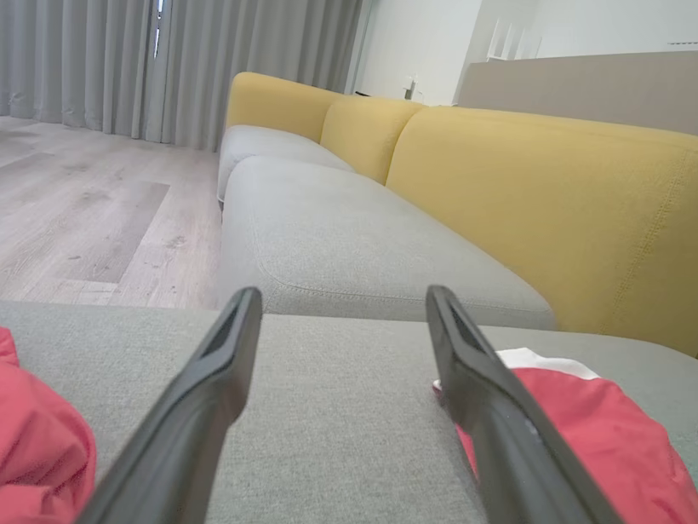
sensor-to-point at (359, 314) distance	2.0 feet
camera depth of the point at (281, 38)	10.7 feet
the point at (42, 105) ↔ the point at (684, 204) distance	12.4 feet
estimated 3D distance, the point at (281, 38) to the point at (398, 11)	3.6 feet
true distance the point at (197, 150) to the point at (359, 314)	10.2 feet
